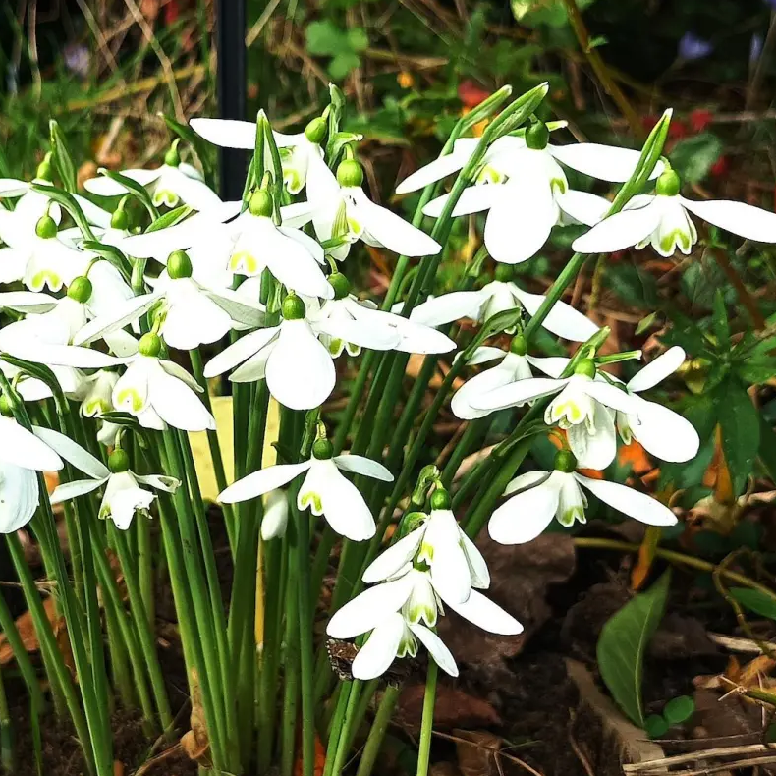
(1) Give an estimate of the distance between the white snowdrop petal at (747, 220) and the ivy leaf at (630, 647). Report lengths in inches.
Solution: Straight line: 5.1 in.
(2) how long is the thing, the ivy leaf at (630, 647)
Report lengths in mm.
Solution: I'd put the ivy leaf at (630, 647) at 33 mm.
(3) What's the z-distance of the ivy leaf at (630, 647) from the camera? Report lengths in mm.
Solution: Depth: 397 mm.
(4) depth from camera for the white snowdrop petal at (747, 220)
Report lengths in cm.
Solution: Close to 30.3 cm.
